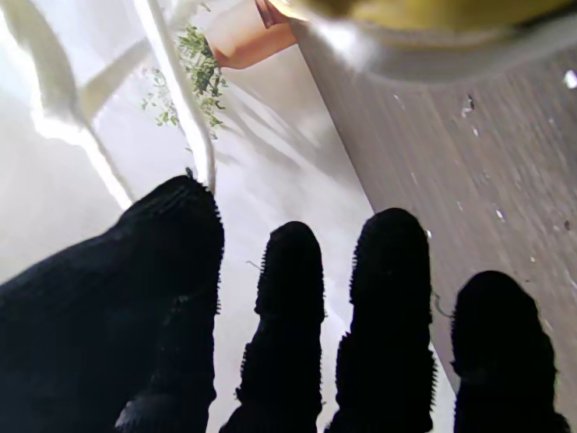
Input: In this picture, how far from the camera is the surface at (515, 260)?
Output: 6.7 inches from the camera.
Input: dist the surface at (142, 276) to the surface at (230, 361)?
Output: I get 19.4 inches.
Input: Work out how far the surface at (547, 153) is from the camera's viewpoint.
Output: 4.7 inches.
Input: What's the z-distance of the surface at (230, 361) from the camera?
Output: Approximately 20.7 inches.
Input: dist the surface at (276, 198) to the surface at (515, 260)?
Output: approx 14.9 inches
Input: I need the actual distance from the surface at (547, 153) to the surface at (129, 151), not the on-screen one.
Output: About 20.2 inches apart.
Input: What depth does the camera see the surface at (509, 170) at?
Output: 5.7 inches.
Input: How far into the scene is the surface at (129, 151), counting from the camera?
Output: That's 21.5 inches.
